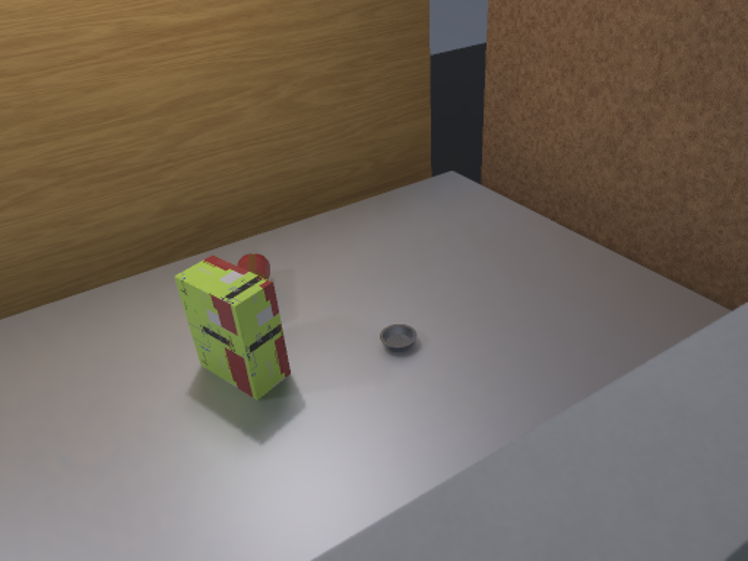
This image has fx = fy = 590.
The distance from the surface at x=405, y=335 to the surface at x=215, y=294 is 27 cm.
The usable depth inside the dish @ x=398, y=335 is 1 cm.
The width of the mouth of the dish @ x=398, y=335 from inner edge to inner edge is 4 cm.
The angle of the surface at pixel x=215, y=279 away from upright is 90°.
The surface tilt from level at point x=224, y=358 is 90°.
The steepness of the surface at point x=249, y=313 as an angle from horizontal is 90°.
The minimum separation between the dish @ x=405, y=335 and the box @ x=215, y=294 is 13 cm.
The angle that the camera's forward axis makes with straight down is 56°.
